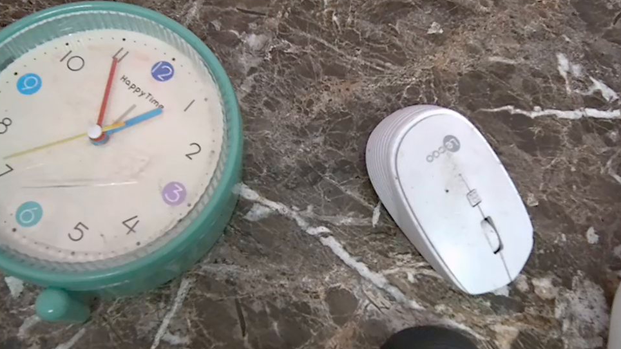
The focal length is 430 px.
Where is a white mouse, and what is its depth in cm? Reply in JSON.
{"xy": [444, 188], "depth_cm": 20.4}
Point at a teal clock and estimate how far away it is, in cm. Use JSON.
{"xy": [84, 159], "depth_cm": 18.7}
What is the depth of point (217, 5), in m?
0.26
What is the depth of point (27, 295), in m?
0.20
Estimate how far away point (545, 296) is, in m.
0.23
